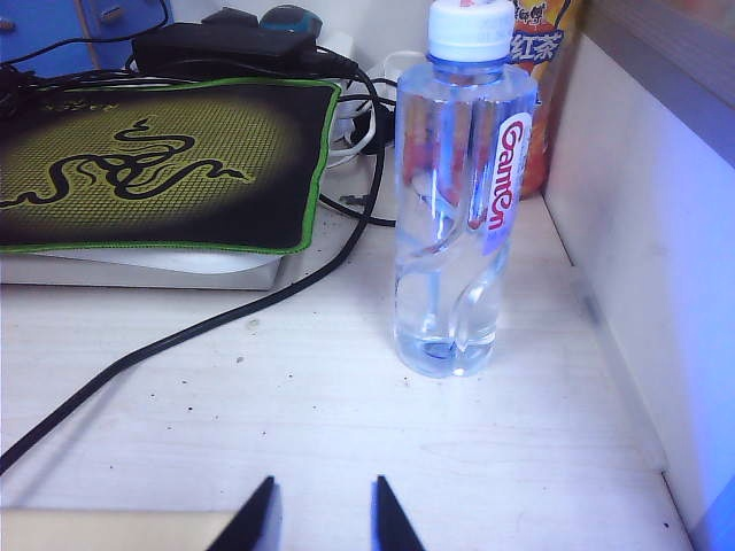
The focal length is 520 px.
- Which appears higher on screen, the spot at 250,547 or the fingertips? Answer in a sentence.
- The fingertips are higher in the picture.
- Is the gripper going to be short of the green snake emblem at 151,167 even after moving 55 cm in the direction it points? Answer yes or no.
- no
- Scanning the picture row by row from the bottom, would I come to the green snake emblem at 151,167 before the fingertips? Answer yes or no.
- No.
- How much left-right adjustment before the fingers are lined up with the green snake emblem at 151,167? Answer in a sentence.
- It's 14.3 cm to the left.
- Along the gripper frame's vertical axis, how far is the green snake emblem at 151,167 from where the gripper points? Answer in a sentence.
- Move 3.8 cm down.
